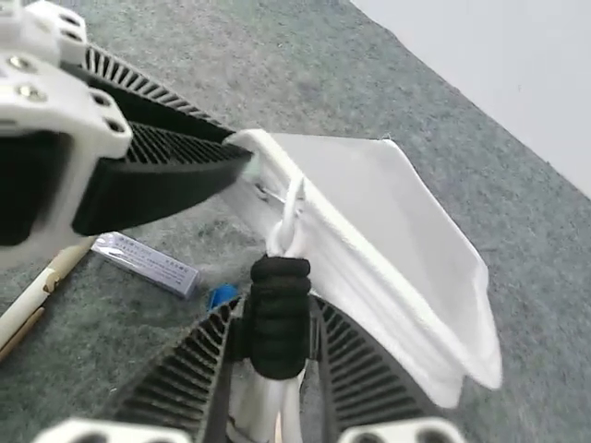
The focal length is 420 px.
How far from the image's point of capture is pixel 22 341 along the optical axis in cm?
21.7

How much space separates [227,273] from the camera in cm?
27.3

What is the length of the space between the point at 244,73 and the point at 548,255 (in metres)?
0.322

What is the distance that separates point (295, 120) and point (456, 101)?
0.658 feet

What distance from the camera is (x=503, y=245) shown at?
14.54 inches

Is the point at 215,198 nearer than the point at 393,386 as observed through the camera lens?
No

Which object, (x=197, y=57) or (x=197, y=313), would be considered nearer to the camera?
(x=197, y=313)

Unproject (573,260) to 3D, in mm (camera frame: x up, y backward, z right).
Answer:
(-36, -385, 248)

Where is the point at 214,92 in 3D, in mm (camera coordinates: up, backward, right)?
(111, -359, -77)

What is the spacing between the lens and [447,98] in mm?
456

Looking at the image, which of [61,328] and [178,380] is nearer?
[178,380]

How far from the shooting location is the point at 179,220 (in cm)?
28.6

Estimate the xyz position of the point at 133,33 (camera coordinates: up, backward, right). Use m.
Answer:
(0.167, -0.369, -0.151)

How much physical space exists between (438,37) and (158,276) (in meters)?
0.390

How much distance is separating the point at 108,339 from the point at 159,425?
0.179 meters

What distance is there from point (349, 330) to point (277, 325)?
23 millimetres

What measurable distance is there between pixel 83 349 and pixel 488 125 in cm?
42.9

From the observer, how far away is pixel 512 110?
0.444 m

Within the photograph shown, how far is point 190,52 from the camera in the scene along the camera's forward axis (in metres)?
0.376

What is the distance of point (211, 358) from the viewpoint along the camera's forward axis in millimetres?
98

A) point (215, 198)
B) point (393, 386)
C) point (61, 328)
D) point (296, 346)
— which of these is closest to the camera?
point (393, 386)

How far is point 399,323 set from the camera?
0.148 meters

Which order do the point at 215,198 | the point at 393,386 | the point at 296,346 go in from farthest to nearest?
the point at 215,198
the point at 296,346
the point at 393,386
